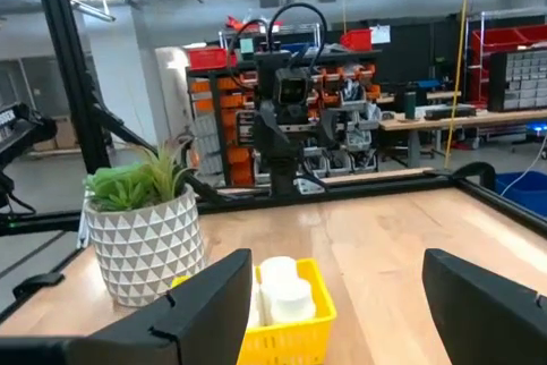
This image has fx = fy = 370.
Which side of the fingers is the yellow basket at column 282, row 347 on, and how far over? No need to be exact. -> 1 inch left
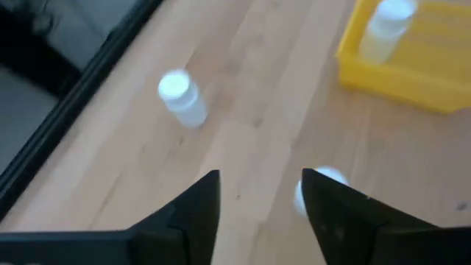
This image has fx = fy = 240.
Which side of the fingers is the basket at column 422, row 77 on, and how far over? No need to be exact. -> 7 inches right
